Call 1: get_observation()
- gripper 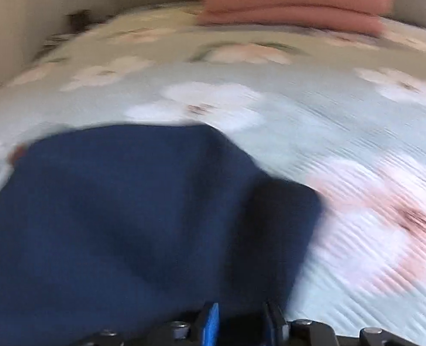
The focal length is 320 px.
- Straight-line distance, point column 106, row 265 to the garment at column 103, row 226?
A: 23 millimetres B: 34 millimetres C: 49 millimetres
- A
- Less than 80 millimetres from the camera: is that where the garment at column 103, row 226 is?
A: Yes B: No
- B
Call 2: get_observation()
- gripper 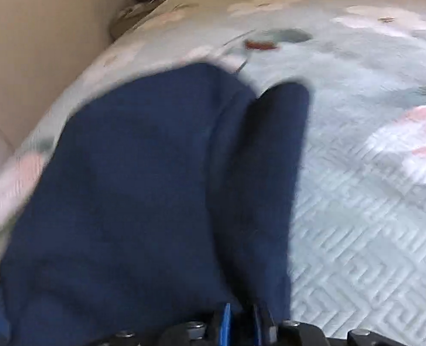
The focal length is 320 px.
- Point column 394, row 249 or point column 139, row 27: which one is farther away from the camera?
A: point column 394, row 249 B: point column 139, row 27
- B
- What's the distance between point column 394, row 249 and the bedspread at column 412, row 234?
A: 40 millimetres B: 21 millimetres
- B
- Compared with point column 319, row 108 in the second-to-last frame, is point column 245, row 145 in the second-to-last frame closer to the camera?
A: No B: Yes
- B
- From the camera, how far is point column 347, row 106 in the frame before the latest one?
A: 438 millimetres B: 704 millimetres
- A
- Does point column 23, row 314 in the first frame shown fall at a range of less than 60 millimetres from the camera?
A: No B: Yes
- A
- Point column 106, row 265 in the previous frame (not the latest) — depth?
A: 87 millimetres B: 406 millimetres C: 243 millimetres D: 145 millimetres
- D
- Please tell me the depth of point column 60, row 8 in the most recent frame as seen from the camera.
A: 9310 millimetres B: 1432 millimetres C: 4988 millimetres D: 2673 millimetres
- B
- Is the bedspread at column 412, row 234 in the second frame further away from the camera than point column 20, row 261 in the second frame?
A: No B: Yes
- B
